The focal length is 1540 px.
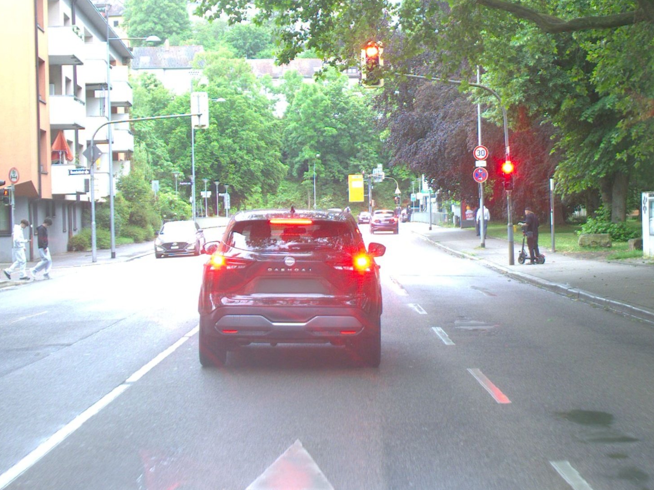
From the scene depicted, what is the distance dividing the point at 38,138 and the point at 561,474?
161 ft

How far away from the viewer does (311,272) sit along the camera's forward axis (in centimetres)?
1443

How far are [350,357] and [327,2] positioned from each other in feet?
68.8

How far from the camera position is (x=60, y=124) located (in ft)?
200

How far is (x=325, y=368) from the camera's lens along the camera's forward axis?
1586 centimetres

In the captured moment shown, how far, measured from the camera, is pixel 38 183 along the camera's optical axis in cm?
5689

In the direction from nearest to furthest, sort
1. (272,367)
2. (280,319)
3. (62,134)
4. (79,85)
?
(280,319) < (272,367) < (62,134) < (79,85)

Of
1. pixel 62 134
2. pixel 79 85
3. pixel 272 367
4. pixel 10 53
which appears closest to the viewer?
pixel 272 367

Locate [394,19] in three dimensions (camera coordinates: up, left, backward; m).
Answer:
(5.91, -1.78, -40.53)

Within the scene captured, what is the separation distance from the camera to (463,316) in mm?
23625

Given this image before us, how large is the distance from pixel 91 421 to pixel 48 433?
0.56 metres

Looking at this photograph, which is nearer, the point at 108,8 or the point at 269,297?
the point at 269,297

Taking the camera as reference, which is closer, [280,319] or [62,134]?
[280,319]

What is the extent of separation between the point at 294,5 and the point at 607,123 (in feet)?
86.1

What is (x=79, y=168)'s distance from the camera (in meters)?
62.2

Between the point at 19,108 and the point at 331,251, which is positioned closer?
the point at 331,251

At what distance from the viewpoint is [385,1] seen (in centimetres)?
3457

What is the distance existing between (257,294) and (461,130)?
6284 cm

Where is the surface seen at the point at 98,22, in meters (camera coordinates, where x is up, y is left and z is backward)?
(10.75, 11.13, -75.04)

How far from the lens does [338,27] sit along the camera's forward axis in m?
34.0

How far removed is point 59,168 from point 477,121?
78.9 ft

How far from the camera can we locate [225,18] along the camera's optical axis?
32.5 metres

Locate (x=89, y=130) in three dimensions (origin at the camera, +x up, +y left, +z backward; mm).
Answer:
(5214, 10832, -70423)
